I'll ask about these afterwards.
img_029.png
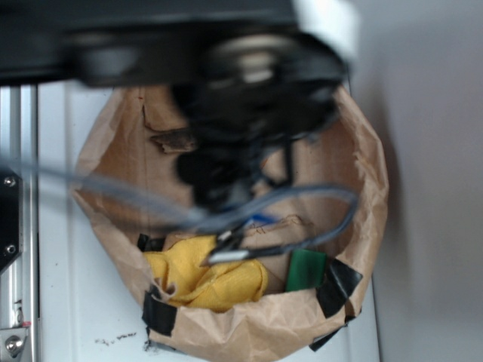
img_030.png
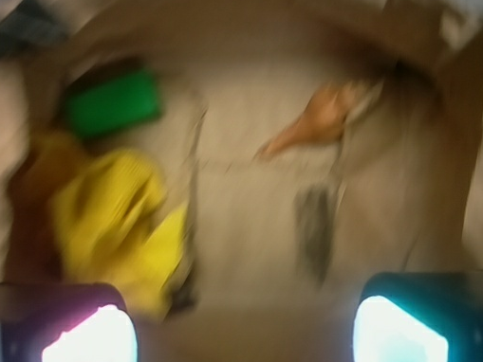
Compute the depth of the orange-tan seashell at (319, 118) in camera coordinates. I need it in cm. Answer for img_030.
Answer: 20.7
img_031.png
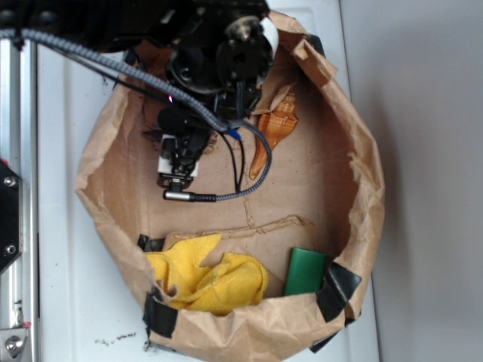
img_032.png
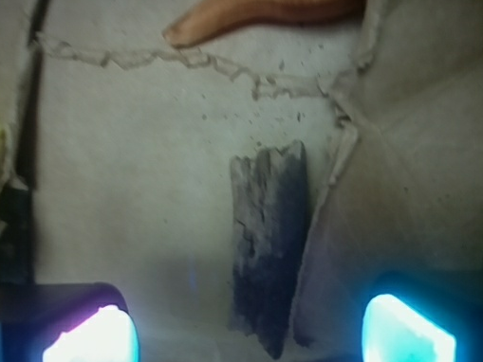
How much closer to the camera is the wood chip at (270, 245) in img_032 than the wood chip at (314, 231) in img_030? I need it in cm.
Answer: 12.8
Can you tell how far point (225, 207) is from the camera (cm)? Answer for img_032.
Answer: 10.7
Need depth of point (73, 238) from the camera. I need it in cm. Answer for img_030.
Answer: 16.4
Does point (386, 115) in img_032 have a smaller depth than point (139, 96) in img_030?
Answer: yep
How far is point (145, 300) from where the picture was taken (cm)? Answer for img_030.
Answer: 20.6
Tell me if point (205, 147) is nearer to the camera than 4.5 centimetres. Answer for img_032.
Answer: nope
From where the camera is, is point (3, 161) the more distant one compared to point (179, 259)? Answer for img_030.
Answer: nope
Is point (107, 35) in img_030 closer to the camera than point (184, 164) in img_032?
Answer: nope
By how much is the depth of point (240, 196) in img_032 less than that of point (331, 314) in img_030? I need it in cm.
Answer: 12.3
